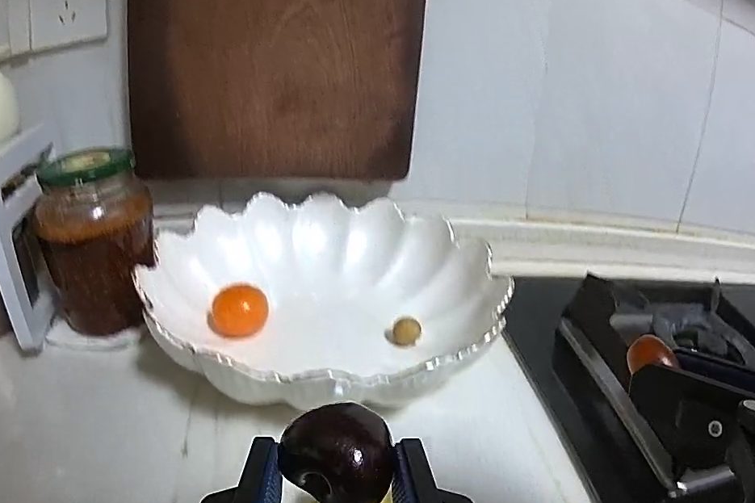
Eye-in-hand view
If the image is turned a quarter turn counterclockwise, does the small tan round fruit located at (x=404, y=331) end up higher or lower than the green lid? higher
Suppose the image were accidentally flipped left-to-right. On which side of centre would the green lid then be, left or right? right
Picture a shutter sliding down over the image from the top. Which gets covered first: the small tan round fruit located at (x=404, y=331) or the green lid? the green lid
